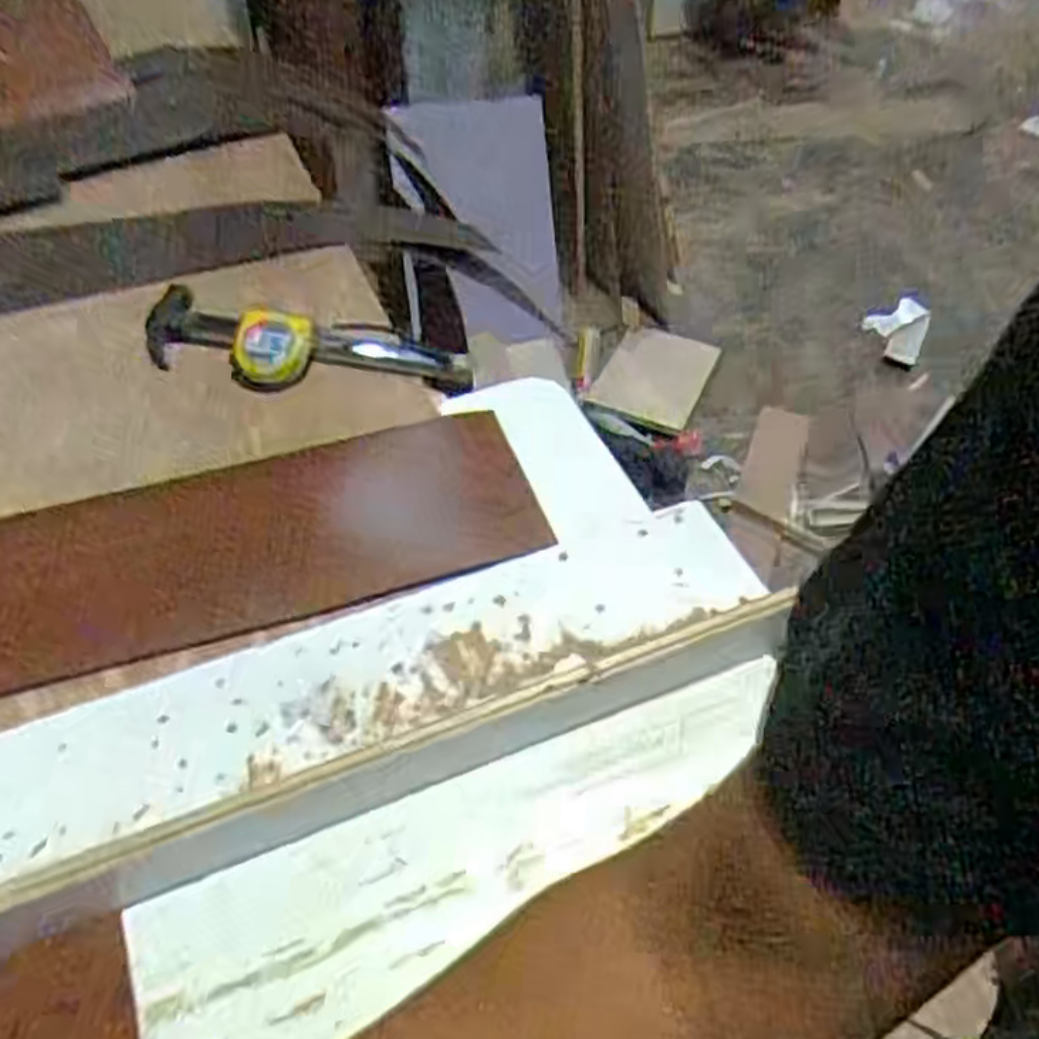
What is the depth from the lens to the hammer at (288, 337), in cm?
92.8
